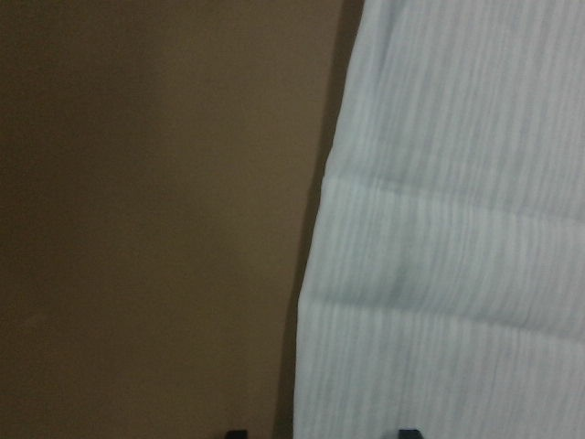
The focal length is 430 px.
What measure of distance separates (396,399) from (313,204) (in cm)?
7.5

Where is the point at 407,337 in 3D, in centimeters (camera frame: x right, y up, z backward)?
(4.1, -4.1, -15.2)

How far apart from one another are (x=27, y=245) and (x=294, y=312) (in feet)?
0.31

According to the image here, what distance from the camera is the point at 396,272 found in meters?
0.15

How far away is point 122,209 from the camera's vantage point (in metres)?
0.14

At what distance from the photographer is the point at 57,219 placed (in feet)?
0.47

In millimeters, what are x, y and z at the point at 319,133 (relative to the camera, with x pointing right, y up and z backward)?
(9, 31, -150)

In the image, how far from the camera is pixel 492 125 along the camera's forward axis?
0.503 ft

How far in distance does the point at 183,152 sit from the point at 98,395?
89 millimetres

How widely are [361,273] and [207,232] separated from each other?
5.6 cm

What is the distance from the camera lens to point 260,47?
0.486 feet

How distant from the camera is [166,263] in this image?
147mm

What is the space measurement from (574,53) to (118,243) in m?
0.18

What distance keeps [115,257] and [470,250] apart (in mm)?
124

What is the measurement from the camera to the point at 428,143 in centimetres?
15.2

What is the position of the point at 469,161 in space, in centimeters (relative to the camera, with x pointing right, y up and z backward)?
(6.3, 2.2, -15.3)

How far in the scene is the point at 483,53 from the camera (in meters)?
0.15

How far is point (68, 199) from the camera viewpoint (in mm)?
144
